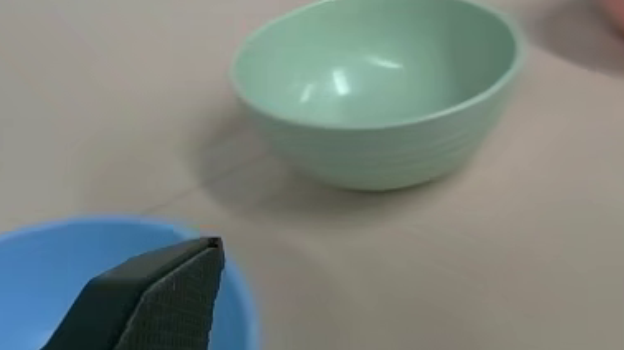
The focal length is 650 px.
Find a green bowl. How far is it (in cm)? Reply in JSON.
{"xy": [375, 89], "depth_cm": 35.6}
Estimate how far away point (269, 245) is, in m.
0.292
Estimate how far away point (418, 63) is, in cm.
35.9
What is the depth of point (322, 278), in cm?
27.2
